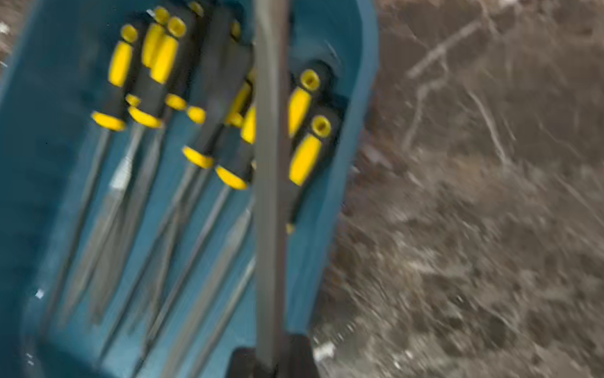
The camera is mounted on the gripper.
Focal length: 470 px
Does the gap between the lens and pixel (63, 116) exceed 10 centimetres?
yes
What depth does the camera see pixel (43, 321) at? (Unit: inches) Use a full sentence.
The distance from the camera to pixel (43, 321) is 10.0 inches.
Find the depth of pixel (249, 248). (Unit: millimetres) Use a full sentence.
Seen from the camera, pixel (249, 248) lies at a depth of 239 millimetres.
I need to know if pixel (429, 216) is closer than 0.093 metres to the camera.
no
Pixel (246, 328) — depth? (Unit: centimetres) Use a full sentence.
The camera is separated from pixel (246, 328) by 23.8 centimetres.
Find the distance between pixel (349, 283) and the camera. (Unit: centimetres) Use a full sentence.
Seen from the camera, pixel (349, 283) lies at a depth of 23.5 centimetres.
